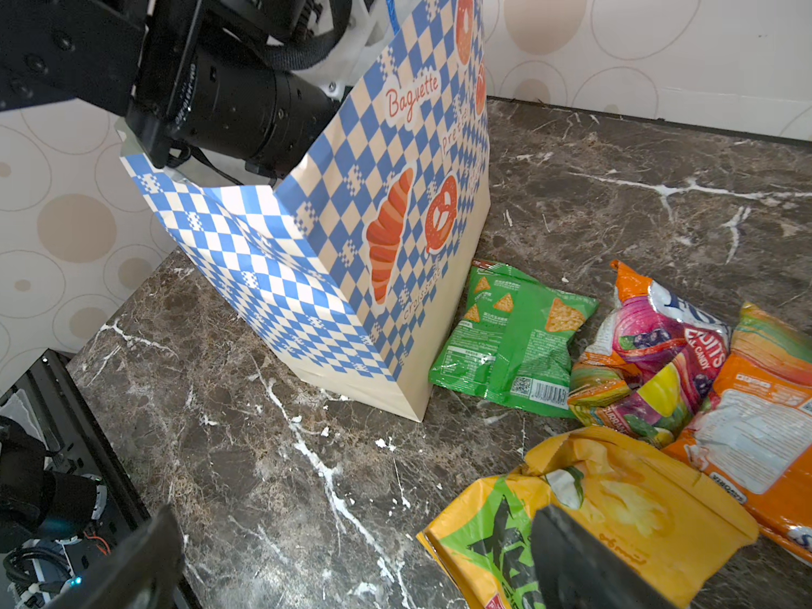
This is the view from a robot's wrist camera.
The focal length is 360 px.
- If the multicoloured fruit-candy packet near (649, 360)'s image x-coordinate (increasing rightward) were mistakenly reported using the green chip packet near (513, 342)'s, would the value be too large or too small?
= too small
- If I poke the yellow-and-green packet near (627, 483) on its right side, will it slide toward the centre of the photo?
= yes
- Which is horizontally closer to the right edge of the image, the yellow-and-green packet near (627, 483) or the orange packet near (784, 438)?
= the orange packet
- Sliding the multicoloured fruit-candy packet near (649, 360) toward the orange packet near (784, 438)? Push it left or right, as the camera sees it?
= right
